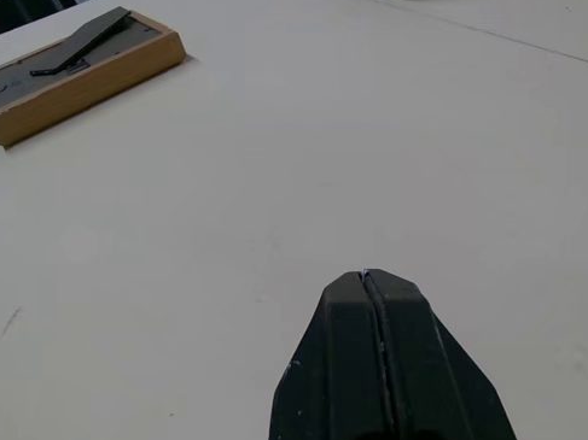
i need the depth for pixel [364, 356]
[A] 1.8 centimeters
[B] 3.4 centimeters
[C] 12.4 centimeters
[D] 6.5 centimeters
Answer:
D
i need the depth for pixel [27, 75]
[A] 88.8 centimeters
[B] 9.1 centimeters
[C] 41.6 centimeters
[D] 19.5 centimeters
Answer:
C
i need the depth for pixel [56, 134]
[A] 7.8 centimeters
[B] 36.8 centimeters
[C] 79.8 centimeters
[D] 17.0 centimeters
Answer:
B
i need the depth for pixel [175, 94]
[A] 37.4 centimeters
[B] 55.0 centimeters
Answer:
A
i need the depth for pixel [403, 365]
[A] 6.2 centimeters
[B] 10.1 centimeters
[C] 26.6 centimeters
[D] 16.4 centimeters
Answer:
A
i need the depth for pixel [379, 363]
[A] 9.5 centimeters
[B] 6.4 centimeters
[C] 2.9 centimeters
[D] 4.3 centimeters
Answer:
B
